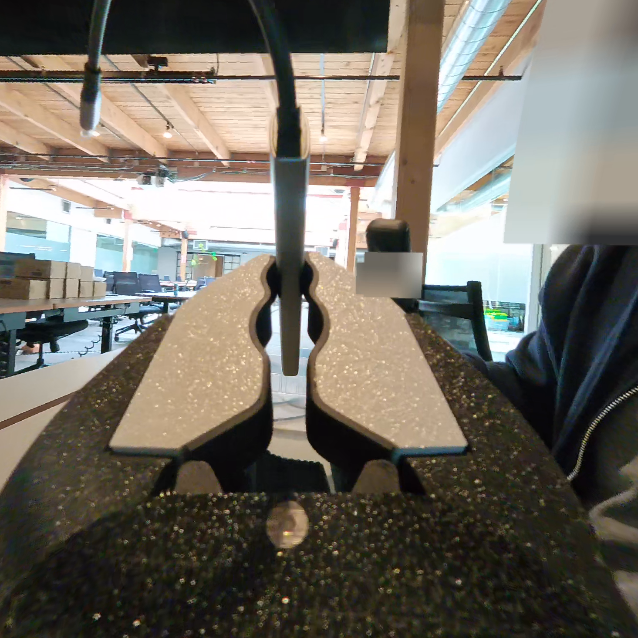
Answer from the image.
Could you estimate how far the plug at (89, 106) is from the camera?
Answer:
The plug at (89, 106) sits about 10.7 cm away.
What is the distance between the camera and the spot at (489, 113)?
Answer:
The camera is 383.9 cm from the spot at (489, 113).
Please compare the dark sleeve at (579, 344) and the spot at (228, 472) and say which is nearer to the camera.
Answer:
Going with the spot at (228, 472).
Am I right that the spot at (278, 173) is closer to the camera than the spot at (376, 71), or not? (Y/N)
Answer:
Y
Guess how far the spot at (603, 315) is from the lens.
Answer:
Roughly 34.6 cm from the viewpoint.
